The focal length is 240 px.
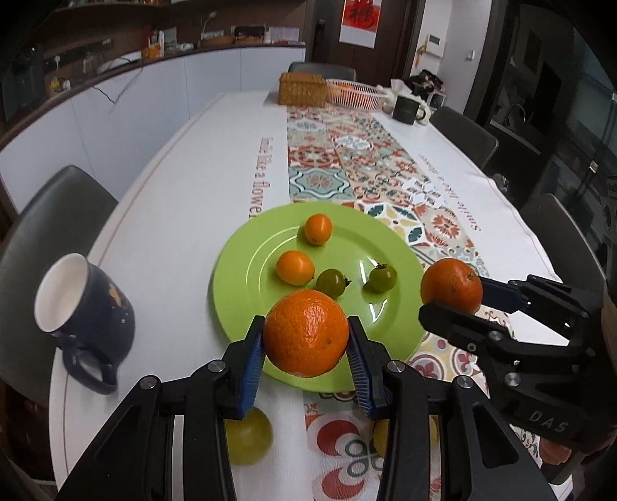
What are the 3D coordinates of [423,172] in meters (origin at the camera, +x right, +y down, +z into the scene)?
(0.255, -0.193, 0.442)

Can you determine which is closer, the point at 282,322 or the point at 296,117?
the point at 282,322

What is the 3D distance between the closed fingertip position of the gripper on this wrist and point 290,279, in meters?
0.091

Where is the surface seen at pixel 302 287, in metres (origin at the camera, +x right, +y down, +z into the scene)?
(-0.004, 0.025, 0.233)

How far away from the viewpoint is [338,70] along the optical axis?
939mm

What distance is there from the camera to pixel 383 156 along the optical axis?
0.459 metres

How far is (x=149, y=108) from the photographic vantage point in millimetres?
875

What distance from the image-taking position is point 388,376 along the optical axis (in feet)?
0.236

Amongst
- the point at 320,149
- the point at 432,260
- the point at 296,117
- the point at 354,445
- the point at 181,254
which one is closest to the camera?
the point at 354,445

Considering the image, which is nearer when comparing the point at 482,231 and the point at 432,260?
the point at 432,260

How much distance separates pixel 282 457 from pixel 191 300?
0.557 feet

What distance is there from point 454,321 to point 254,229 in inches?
8.48

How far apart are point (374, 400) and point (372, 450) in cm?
14.2

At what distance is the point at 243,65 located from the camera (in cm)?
122.4

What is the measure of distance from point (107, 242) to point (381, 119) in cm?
81.8

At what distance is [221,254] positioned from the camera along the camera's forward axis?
22.9 cm

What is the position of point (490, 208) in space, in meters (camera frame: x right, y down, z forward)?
(0.418, -0.122, 0.406)

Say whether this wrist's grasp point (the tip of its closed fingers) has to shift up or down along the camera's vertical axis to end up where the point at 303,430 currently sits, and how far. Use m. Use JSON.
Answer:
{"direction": "down", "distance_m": 0.100}

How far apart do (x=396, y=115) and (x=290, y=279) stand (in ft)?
2.597

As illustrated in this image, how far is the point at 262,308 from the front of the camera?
0.213 m

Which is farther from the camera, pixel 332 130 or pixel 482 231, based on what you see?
pixel 332 130

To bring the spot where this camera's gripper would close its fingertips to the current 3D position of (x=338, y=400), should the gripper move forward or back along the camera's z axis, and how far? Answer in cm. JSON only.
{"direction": "forward", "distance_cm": 4.3}

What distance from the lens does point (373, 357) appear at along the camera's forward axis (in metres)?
0.082

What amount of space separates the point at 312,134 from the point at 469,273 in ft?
1.618

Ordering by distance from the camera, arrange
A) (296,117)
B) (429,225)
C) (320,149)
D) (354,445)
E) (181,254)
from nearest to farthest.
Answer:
(354,445)
(181,254)
(429,225)
(320,149)
(296,117)

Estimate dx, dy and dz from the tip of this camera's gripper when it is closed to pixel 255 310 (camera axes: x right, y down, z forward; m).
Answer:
(-0.045, 0.009, 0.078)

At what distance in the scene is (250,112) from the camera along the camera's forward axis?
592mm
